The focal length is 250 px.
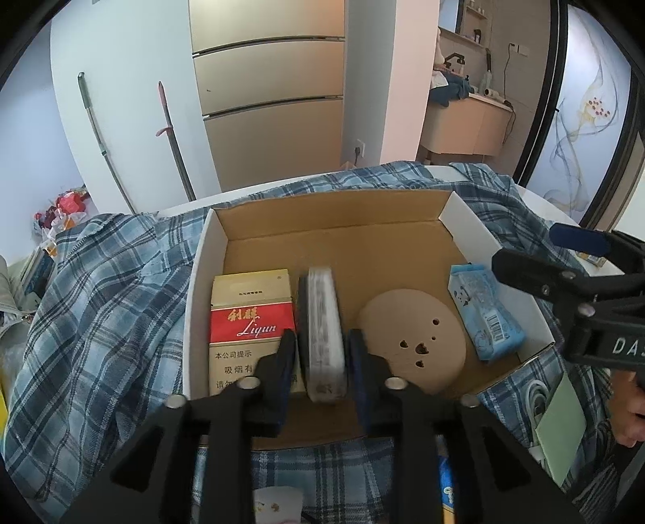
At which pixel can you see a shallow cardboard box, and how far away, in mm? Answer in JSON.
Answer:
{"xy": [335, 225], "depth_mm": 235}

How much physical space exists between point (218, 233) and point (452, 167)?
39.2 cm

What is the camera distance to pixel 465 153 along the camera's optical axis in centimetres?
125.0

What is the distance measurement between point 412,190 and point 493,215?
0.121 meters

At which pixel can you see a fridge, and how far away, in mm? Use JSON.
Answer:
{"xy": [270, 92], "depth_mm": 682}

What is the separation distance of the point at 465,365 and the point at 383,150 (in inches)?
46.97

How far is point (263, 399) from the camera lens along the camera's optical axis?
0.070m

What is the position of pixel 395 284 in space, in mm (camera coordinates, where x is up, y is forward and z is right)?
(-10, 197, 60)

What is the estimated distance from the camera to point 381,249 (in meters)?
0.222

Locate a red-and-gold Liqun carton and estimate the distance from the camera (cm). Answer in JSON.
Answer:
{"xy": [250, 310], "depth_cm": 15.2}

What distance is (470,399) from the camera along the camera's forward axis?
0.199 feet

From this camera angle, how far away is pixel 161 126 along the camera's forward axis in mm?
955

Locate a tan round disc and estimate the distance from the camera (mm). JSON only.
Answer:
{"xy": [415, 342], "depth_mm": 149}

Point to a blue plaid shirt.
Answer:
(101, 290)

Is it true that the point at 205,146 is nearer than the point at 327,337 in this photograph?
No

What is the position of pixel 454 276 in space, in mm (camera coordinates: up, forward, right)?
(-4, 181, 108)

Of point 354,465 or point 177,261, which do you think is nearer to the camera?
point 354,465

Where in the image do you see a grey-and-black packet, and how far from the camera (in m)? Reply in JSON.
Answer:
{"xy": [323, 322], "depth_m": 0.103}

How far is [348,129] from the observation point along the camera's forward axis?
1333 millimetres

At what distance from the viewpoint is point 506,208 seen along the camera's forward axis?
229 mm

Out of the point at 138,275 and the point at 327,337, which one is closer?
the point at 327,337

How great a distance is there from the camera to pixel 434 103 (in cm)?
97.5

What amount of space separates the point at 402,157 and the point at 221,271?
126.3cm
